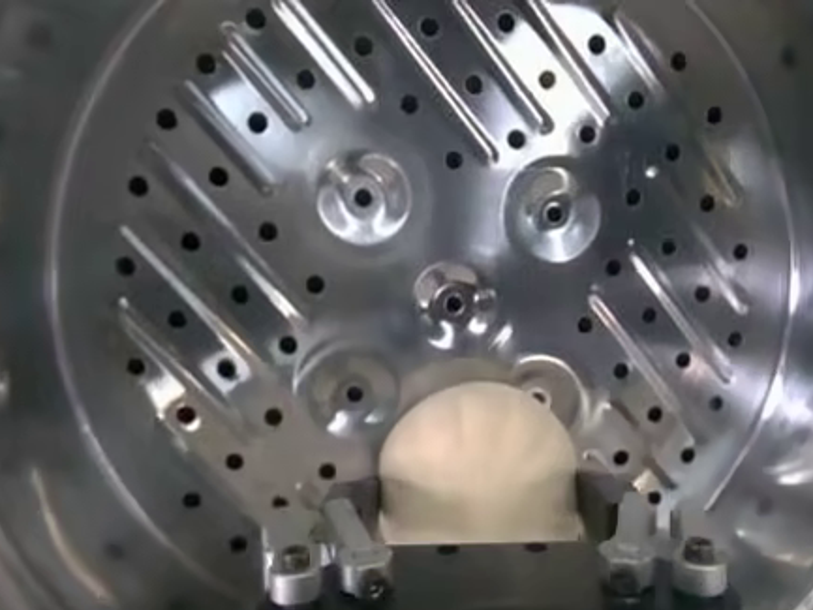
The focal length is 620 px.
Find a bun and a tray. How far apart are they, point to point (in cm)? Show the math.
Bun: at (479, 458), depth ≈ 22.5 cm
Tray: at (423, 228), depth ≈ 22.9 cm
Difference in the image plane ≈ 8.7 cm
Depth difference = 22.9 - 22.5 = 0.4 cm
Total distance = √(difference in the image plane² + depth difference²) = √(8.7² + 0.4²) = 8.7 cm
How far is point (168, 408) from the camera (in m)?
0.23
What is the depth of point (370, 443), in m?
0.24
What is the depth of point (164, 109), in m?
0.21
